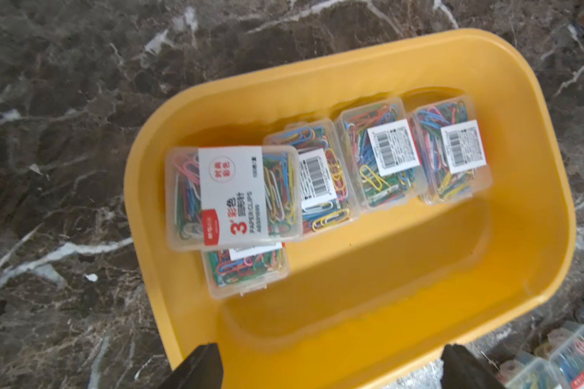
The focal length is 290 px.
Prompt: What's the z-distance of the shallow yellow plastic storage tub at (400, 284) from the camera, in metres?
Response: 0.220 m

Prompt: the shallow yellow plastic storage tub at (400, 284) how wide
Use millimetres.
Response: 162 mm

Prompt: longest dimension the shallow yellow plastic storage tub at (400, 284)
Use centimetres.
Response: 24.4 cm

